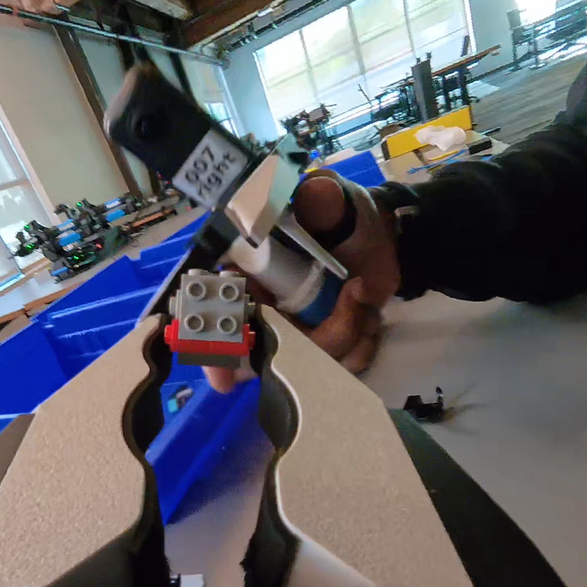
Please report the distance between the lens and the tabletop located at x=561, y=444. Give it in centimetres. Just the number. 26.5
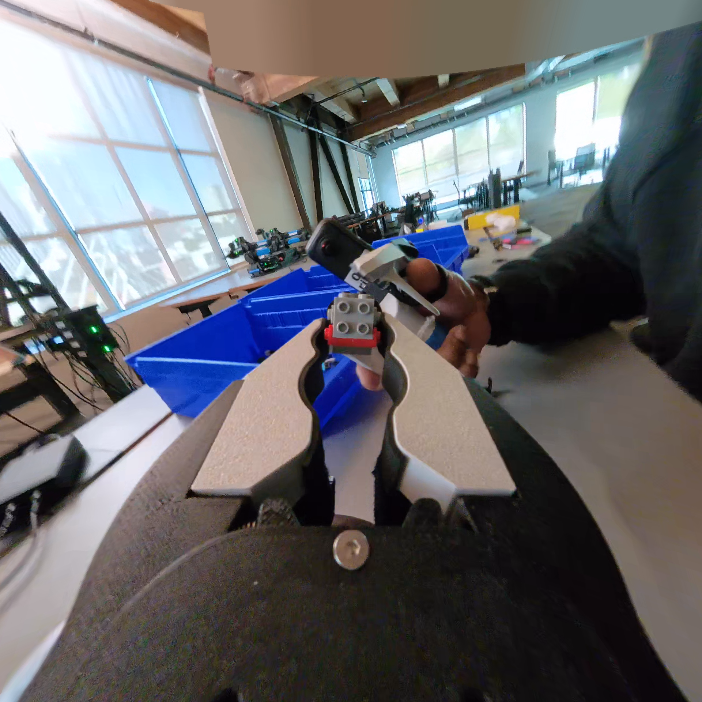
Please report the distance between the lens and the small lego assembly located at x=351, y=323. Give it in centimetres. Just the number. 12.1
